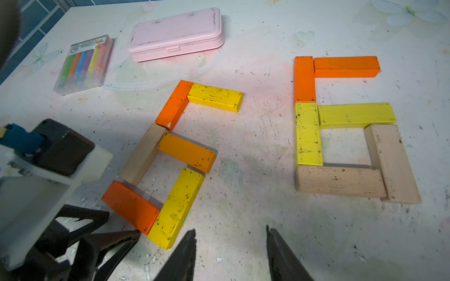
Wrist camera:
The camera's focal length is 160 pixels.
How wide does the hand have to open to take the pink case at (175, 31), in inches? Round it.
approximately 3 in
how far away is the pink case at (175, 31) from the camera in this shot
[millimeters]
approximately 319 mm
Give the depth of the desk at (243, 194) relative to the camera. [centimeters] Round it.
approximately 21 cm
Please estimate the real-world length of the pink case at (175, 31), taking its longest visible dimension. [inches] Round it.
approximately 8 in
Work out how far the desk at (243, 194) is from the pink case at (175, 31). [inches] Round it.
approximately 13 in
